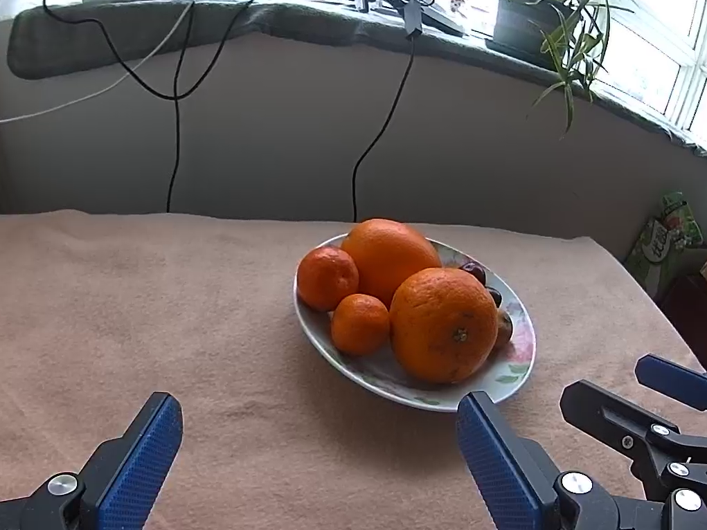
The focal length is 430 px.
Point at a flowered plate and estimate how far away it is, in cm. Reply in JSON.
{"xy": [506, 371], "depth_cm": 26.3}
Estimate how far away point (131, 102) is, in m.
0.428
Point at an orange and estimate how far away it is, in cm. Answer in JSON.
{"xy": [440, 312], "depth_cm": 23.7}
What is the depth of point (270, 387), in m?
0.256
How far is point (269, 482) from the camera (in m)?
0.205
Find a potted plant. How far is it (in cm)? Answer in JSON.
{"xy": [552, 21], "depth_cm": 44.3}
